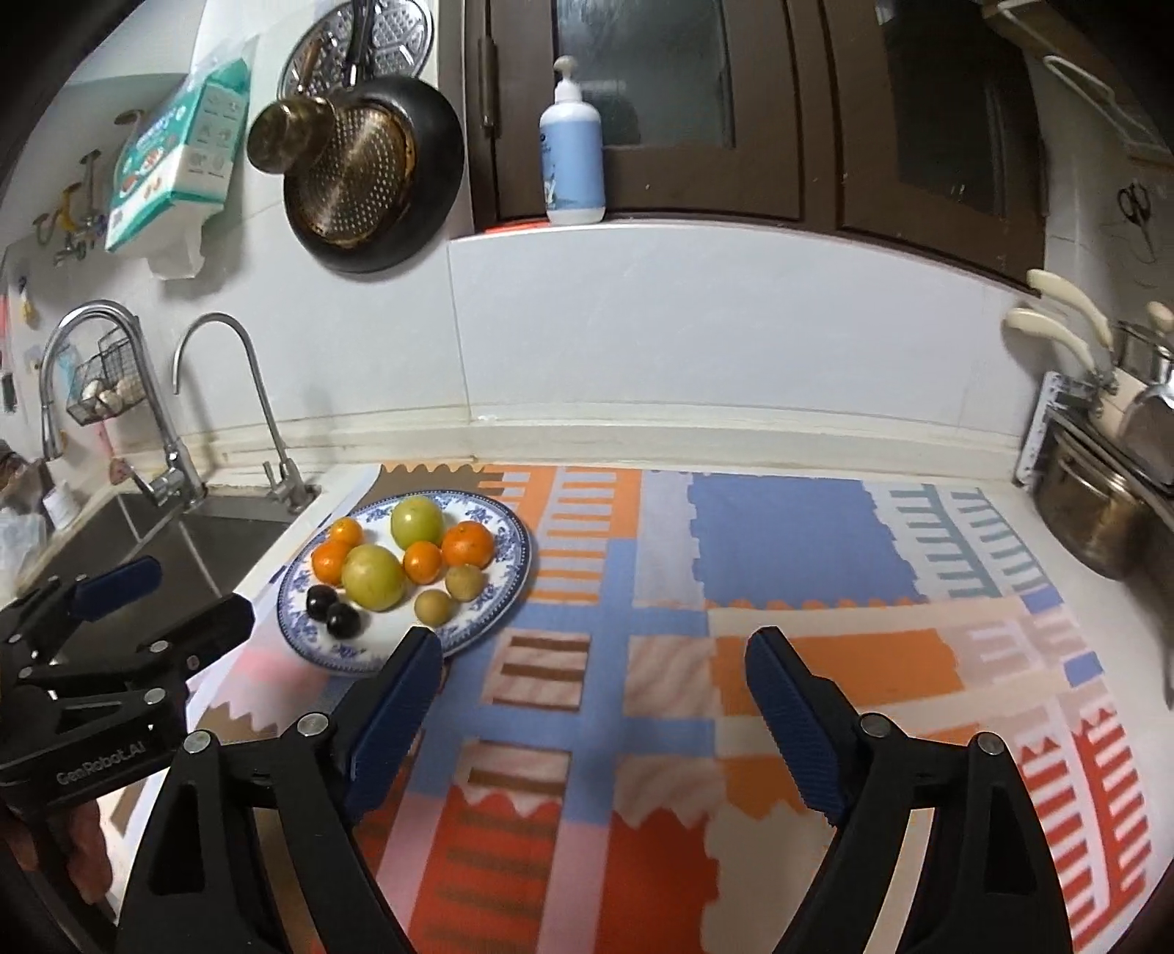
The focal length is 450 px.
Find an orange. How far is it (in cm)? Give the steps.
Pixel: (467, 544)
Edges: (441, 542), (494, 545)
Size in pixels = √((494 − 441)² + (545 − 542)²) = 53 px
Physical size ≈ 4.1 cm
Depth = focal length × physical size ÷ size in pixels = 450 × 4.1 ÷ 53 = 34.8 cm
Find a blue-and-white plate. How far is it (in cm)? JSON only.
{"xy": [360, 654], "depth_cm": 26.1}
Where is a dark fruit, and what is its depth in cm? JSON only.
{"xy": [320, 597], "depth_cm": 28.9}
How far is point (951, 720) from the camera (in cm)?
19.5
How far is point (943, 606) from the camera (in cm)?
27.5
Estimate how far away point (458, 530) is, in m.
0.34
